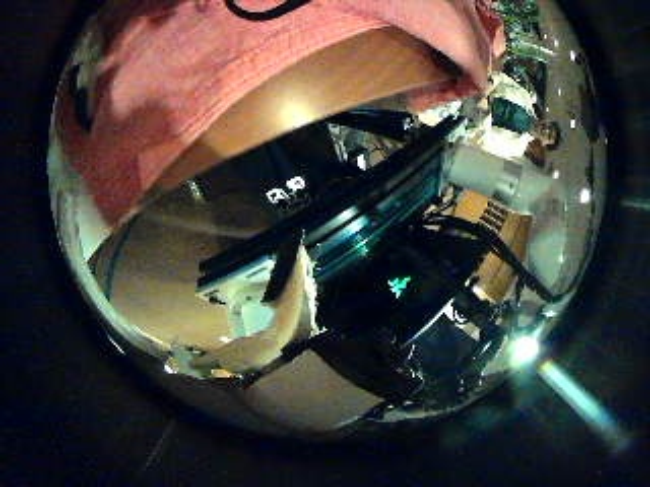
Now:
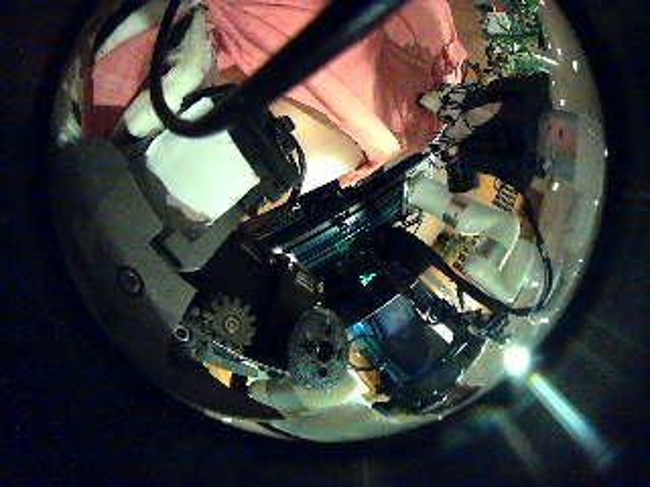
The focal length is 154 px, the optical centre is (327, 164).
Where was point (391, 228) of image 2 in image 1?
[422, 215]
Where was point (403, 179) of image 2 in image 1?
[440, 148]
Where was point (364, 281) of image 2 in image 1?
[396, 288]
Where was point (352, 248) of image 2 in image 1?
[380, 246]
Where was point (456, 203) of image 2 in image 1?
[508, 172]
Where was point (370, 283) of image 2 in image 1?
[405, 291]
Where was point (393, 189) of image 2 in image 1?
[433, 158]
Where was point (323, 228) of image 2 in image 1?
[348, 218]
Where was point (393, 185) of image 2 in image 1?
[433, 153]
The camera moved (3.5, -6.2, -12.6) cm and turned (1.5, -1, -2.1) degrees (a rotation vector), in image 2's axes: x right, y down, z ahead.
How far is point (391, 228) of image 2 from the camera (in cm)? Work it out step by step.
Same point in image 1: (422, 215)
Lens distortion: too large to triangulate
Depth ≈ 44.3 cm
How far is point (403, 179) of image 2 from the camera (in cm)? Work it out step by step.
Same point in image 1: (440, 148)
Lens distortion: too large to triangulate
Depth ≈ 37.9 cm
